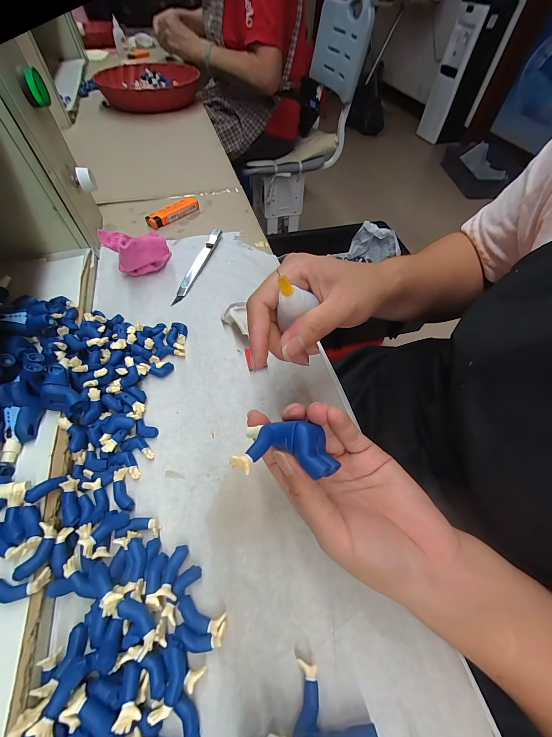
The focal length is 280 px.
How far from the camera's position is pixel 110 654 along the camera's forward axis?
144 mm

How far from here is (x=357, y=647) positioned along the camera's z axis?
0.165 meters

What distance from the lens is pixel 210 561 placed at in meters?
0.187

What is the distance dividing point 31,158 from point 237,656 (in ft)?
1.401

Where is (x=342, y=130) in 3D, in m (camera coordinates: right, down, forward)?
(0.248, -0.882, 1.045)

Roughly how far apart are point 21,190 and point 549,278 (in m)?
0.450

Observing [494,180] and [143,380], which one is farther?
[494,180]

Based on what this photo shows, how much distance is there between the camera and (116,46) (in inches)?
36.22

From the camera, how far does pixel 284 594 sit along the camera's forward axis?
177 millimetres

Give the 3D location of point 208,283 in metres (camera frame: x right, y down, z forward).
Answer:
(-0.080, -0.101, 0.335)

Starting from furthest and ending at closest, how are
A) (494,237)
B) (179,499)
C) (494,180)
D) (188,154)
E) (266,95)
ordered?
1. (494,180)
2. (266,95)
3. (188,154)
4. (494,237)
5. (179,499)

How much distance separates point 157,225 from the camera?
0.397 meters

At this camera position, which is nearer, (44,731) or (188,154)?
(44,731)

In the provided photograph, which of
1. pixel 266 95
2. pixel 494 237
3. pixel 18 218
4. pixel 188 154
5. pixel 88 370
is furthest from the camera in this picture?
pixel 266 95

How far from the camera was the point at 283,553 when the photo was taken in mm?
190

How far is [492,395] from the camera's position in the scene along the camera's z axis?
17.9cm

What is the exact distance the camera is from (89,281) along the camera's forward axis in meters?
0.323

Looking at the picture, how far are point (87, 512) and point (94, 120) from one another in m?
0.833

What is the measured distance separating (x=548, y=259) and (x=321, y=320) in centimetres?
15.7

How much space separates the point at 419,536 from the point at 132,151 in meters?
0.905

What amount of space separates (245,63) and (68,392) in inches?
39.32

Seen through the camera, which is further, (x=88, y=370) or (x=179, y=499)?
(x=88, y=370)

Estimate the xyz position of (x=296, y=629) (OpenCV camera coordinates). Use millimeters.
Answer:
(12, 157, 169)
